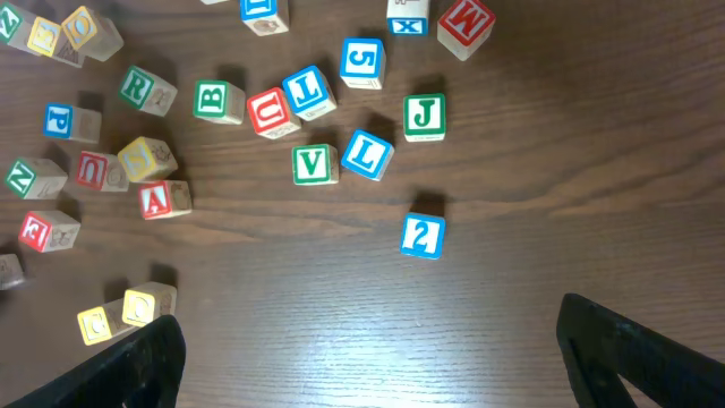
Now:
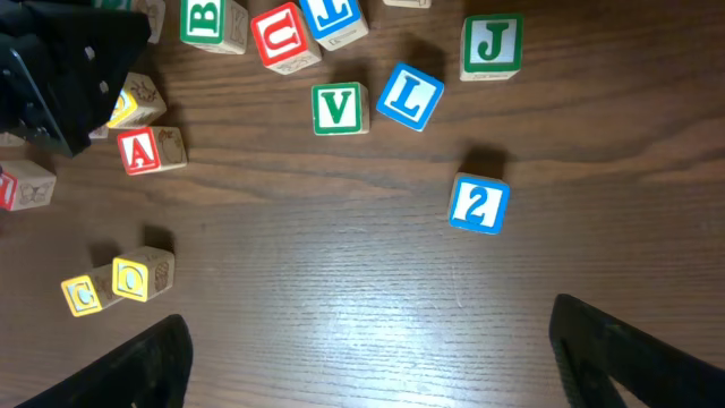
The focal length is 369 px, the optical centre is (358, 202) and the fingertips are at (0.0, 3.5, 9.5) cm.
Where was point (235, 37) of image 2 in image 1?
[234, 112]
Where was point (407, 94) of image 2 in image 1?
[363, 152]
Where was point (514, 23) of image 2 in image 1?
[438, 100]
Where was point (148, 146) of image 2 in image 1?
[162, 196]
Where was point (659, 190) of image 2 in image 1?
[565, 222]
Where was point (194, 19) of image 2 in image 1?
[204, 100]
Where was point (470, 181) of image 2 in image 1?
[415, 217]
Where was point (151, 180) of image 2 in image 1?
[161, 225]
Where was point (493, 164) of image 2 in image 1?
[437, 206]
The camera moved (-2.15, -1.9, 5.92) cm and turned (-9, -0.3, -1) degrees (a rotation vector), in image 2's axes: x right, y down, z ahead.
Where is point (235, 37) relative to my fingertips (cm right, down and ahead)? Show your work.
Match in image 1: (234, 112)
Lens distortion: small
Without the rotation = (234, 112) rotated by (9, 0.3, 1) degrees = (232, 46)
Parallax in y = 46 - 37 = 9 px, too small to triangulate
Depth ≈ 23.9 cm
Right of the camera = (x - centre x) * depth / focal length = (235 - 358) * 23.9 / 369 = -8.0 cm
Down from the camera = (y - centre y) * depth / focal length = (37 - 202) * 23.9 / 369 = -10.7 cm
From the fingertips = (right, down, depth) - fingertips = (-8.0, -10.7, 23.9) - (0.0, 3.5, 9.5) = (-8.0, -14.2, 14.4) cm
Between the fingers? no
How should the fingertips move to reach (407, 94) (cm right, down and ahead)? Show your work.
Match in image 1: (363, 152)
Lens distortion: small
Without the rotation = (363, 152) rotated by (9, 0.3, 1) degrees = (367, 91)
Parallax in x = 367 - 407 = -40 px
Pixels from centre = 367 - 358 = 9 px
Depth = (focal length * move right - pixels from centre * move ahead) / parallax = (369 * (-2.15) - 9 * 5.92) / (-40) = (-793.35 - 53.28) / (-40) = -846.63 / (-40) = 21.2 cm
Right of the camera = (x - centre x) * depth / focal length = (407 - 358) * 21.2 / 369 = 2.8 cm
Down from the camera = (y - centre y) * depth / focal length = (94 - 202) * 21.2 / 369 = -6.2 cm
From the fingertips = (right, down, depth) - fingertips = (2.8, -6.2, 21.2) - (0.0, 3.5, 9.5) = (2.8, -9.7, 11.7) cm
Between the fingers? no
